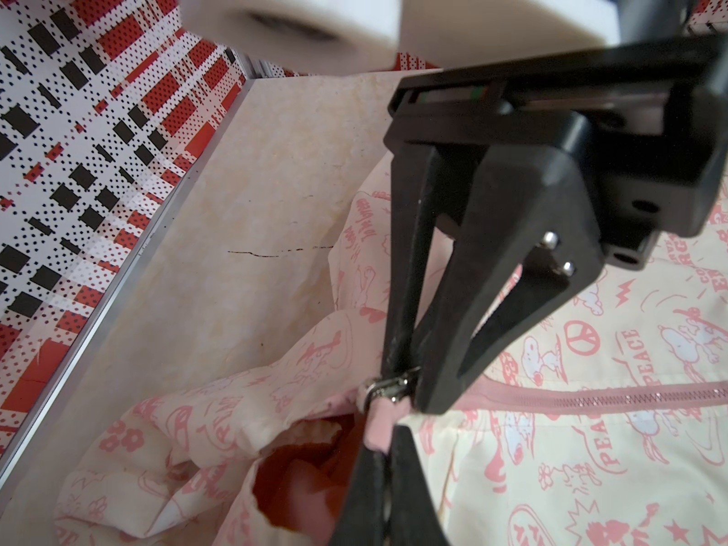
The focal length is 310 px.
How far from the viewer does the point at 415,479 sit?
0.235 feet

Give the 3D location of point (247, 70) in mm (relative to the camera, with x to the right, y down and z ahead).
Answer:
(-222, -367, 607)

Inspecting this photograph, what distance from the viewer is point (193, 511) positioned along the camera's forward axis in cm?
20.0

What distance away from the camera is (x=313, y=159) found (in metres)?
0.43

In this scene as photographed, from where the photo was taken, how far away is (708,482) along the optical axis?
189mm

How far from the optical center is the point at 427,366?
0.318 feet

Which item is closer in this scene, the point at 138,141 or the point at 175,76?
the point at 138,141

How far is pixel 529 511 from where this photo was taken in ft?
0.66

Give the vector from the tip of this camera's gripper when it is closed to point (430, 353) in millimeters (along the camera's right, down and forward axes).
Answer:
(14, -26, 0)

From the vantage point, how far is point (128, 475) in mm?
225

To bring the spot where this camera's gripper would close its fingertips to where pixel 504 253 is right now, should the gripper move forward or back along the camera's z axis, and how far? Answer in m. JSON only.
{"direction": "back", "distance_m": 0.018}

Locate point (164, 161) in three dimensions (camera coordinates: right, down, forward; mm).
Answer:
(-297, -156, 479)

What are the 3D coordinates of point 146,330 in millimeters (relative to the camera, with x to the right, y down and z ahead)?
(-228, 57, 340)

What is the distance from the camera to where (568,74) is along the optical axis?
0.07 m

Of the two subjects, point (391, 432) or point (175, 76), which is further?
point (175, 76)

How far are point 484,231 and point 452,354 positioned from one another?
3.6 centimetres

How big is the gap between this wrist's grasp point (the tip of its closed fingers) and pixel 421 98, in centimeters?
11.2

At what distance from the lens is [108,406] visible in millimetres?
305

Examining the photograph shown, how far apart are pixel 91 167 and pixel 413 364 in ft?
1.55

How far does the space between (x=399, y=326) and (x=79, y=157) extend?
460 millimetres

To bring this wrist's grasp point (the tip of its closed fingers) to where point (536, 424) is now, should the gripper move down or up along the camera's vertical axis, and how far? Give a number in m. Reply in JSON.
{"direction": "down", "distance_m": 0.059}

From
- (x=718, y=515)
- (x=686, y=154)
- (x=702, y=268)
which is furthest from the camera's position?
(x=702, y=268)

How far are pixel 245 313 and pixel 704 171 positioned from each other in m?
0.34

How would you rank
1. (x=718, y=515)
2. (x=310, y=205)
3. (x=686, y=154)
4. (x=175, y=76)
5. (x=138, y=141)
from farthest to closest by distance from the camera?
1. (x=175, y=76)
2. (x=138, y=141)
3. (x=310, y=205)
4. (x=718, y=515)
5. (x=686, y=154)

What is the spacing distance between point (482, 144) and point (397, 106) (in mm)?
54

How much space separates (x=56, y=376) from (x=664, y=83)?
51.1cm
